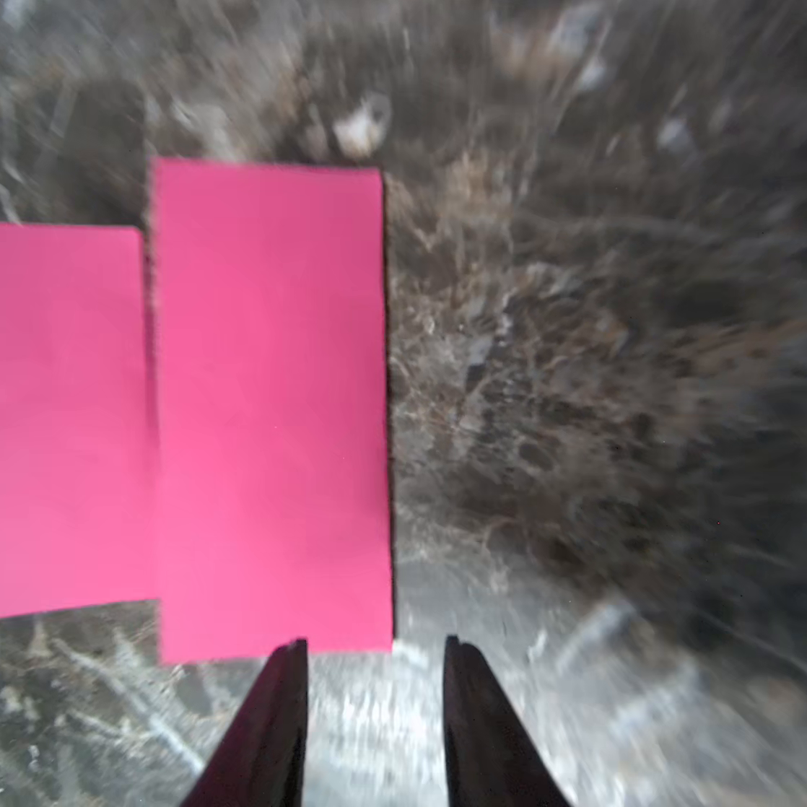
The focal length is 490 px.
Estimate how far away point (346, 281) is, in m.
0.13
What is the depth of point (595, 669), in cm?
11.3
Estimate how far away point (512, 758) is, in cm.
6.5
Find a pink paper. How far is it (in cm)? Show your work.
Position in the image: (228, 417)
Endpoints: (159, 411), (385, 406)
Apparent size = √((385 − 159)² + (411 − 406)²) = 226 px
Actual size ≈ 6.3 cm
Depth = focal length × actual size ÷ apparent size = 490 × 6.3 ÷ 226 = 13.7 cm
